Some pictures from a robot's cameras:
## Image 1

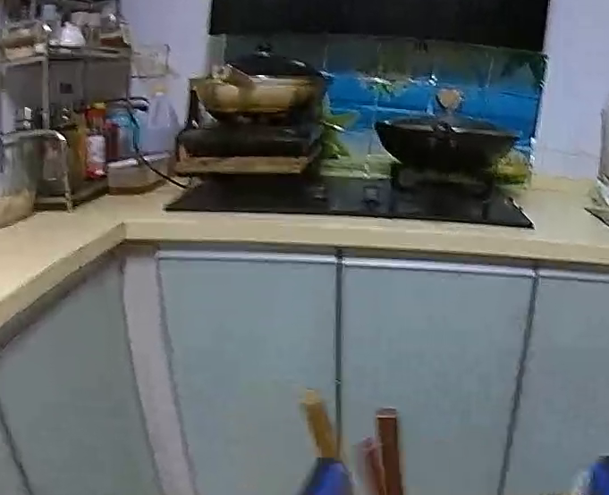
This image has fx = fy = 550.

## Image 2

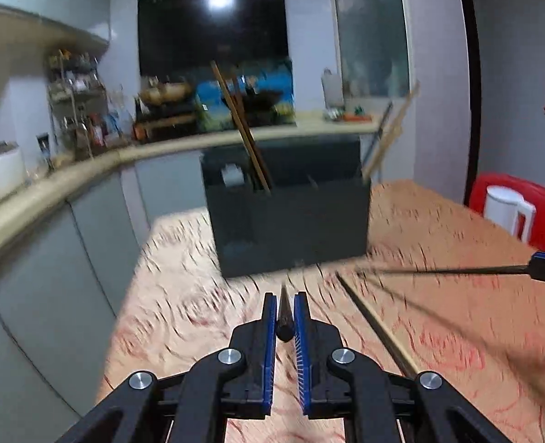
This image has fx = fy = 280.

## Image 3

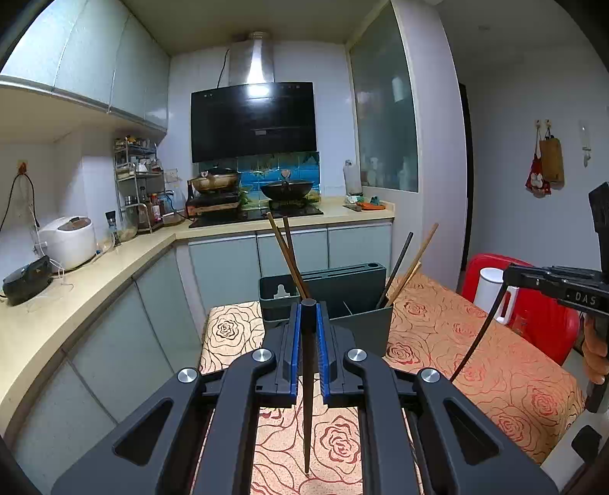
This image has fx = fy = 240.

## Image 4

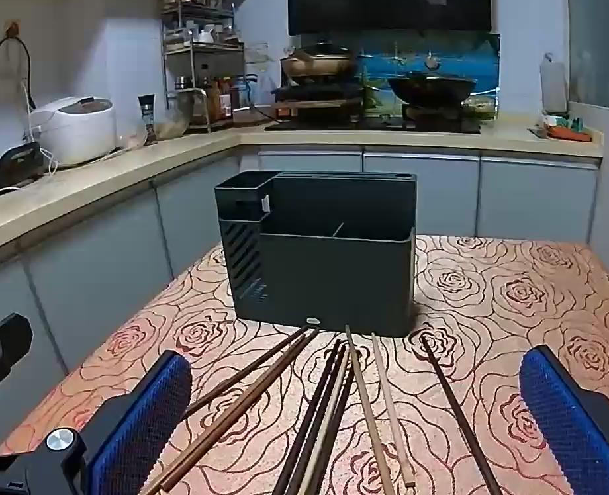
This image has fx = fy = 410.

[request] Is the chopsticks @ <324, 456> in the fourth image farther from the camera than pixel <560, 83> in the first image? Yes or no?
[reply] no
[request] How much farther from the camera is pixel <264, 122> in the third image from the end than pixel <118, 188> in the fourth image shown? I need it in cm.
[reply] 44.6 cm
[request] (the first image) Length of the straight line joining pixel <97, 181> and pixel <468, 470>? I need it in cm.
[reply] 112.2 cm
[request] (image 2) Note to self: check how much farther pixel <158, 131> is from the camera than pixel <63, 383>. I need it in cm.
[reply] 80.8 cm
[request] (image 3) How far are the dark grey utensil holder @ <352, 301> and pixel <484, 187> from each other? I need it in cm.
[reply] 231.6 cm
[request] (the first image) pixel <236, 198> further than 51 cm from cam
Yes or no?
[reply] yes
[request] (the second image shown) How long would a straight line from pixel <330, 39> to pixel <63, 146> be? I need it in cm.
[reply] 165.0 cm
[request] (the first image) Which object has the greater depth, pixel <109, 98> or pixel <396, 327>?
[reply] pixel <109, 98>
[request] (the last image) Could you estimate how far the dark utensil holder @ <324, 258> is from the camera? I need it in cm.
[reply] 42.0 cm
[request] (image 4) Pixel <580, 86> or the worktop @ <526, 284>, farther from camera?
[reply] pixel <580, 86>
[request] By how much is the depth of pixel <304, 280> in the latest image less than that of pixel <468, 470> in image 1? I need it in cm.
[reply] 66.7 cm
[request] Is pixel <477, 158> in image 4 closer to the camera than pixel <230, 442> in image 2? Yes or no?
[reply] no
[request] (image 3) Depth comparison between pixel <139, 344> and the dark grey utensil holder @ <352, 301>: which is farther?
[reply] pixel <139, 344>
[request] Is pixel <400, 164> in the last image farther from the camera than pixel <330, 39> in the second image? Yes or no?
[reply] no
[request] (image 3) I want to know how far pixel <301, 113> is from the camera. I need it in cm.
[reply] 143.3 cm
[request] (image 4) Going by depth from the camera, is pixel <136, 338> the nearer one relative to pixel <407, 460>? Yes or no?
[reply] no
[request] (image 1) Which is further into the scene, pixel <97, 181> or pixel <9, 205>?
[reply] pixel <97, 181>
